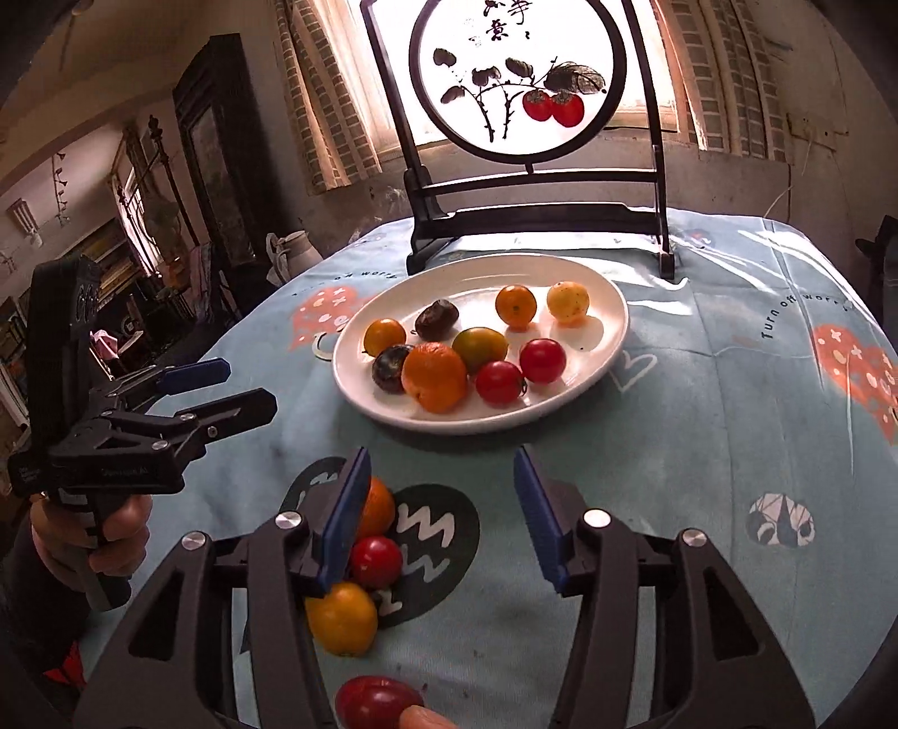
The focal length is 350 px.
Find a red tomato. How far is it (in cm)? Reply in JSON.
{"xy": [544, 358], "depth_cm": 22.4}
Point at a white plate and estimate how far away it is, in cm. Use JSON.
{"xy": [472, 282], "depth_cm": 37.9}
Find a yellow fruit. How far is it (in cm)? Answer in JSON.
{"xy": [566, 299], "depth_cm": 27.1}
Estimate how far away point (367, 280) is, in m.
0.482
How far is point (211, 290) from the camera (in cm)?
160.6
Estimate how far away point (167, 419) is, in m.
0.112
